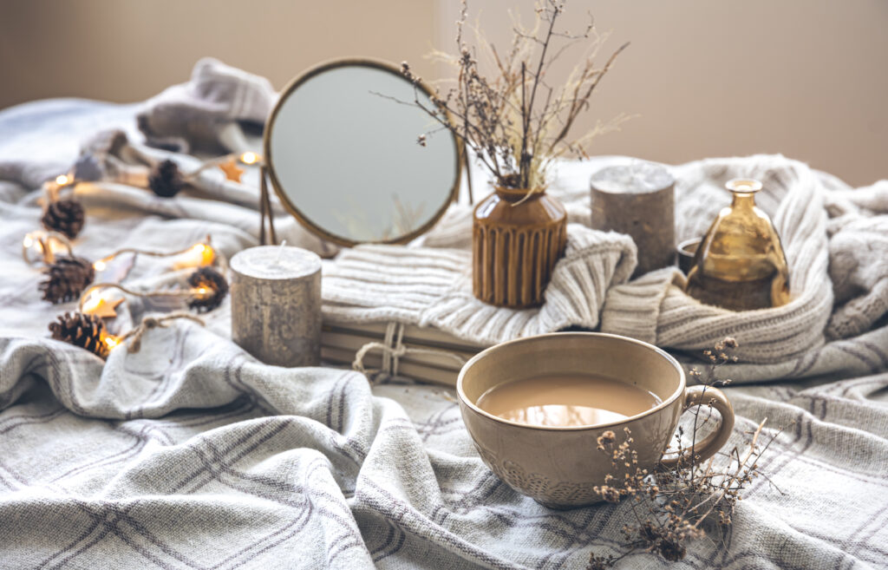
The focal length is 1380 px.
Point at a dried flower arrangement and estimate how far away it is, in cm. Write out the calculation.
Pixel: (679, 485)
Edge pixels: (603, 568), (736, 341)
Size in the image = √((736 - 603)² + (568 - 341)²) = 263 px
Actual size ≈ 15.1 cm
Depth = focal length · actual size / size in the image = 1380 · 15.1 / 263 = 79.2 cm
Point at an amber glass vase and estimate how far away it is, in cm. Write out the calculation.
Pixel: (741, 257)
Edge pixels: (738, 310), (744, 179)
Size in the image = √((744 - 738)² + (310 - 179)²) = 131 px
Actual size ≈ 9.2 cm
Depth = focal length · actual size / size in the image = 1380 · 9.2 / 131 = 96.9 cm
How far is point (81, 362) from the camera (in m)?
0.965
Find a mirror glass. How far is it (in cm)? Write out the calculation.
Pixel: (361, 154)
Edge pixels: (283, 92), (439, 217)
Size in the image = √((439 - 283)² + (217 - 92)²) = 200 px
Actual size ≈ 16.1 cm
Depth = focal length · actual size / size in the image = 1380 · 16.1 / 200 = 111.1 cm
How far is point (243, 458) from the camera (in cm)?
87.6
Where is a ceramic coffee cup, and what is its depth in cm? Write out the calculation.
Pixel: (574, 447)
Edge pixels: (465, 420), (728, 402)
Size in the image = √((728 - 465)² + (420 - 402)²) = 264 px
Actual size ≈ 15.2 cm
Depth = focal length · actual size / size in the image = 1380 · 15.2 / 264 = 79.5 cm
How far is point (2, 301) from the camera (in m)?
1.095
